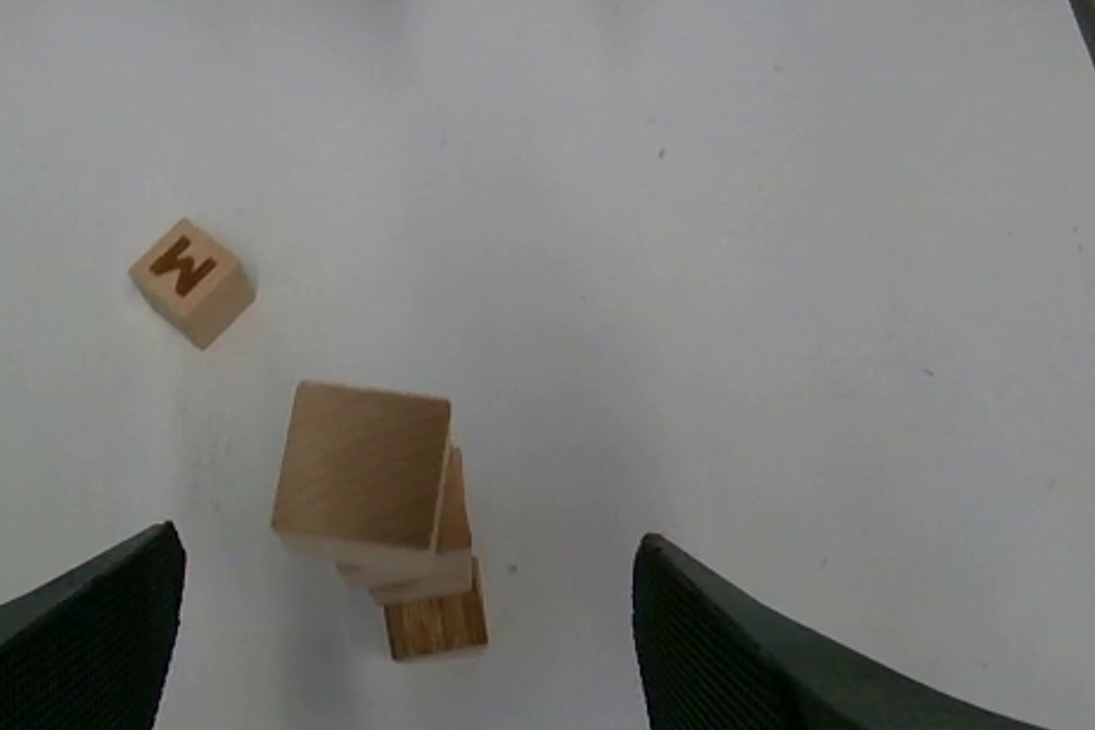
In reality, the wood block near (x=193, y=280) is 1.5 inches wide.
